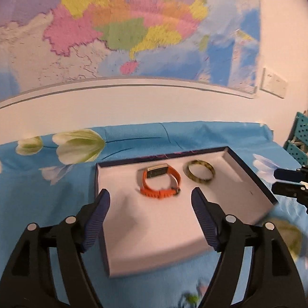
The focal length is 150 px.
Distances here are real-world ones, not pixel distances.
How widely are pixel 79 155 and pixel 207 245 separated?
0.311 meters

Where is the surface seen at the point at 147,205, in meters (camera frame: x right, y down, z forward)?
(-0.010, 0.080, 0.214)

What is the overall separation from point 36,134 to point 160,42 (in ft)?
1.151

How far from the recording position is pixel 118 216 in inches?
7.63

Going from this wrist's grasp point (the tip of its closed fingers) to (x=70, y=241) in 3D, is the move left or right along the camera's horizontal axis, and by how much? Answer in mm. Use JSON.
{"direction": "left", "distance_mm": 37}

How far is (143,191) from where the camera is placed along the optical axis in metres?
0.225

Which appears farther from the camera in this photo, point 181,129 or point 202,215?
point 181,129

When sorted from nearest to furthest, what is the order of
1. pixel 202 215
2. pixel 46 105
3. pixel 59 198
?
pixel 202 215, pixel 59 198, pixel 46 105

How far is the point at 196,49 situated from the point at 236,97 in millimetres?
205

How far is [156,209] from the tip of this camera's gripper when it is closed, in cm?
9.5

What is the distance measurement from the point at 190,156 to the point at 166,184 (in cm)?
8.7

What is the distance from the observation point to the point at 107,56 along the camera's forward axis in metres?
0.227

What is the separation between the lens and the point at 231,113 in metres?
0.407

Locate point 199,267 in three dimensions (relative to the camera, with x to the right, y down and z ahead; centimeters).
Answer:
(6.0, 14.7, 14.0)

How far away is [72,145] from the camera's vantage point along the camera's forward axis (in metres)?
0.290

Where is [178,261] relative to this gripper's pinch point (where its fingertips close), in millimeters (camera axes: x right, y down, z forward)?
(31, 83, -5)

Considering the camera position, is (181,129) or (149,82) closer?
(149,82)

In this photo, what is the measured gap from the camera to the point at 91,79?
0.809 feet

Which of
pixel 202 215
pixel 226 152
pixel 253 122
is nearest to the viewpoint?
pixel 202 215

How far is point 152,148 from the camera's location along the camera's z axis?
34.9 cm

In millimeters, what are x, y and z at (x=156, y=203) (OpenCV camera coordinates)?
(3, 78, 219)

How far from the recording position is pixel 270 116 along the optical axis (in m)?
0.481

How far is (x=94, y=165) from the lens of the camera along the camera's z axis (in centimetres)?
26.5

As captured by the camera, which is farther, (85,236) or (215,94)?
(215,94)

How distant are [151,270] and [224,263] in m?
0.138

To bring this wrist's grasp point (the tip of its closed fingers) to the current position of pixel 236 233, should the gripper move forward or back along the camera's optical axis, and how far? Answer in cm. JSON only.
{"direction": "back", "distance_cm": 7.1}

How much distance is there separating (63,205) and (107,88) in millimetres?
237
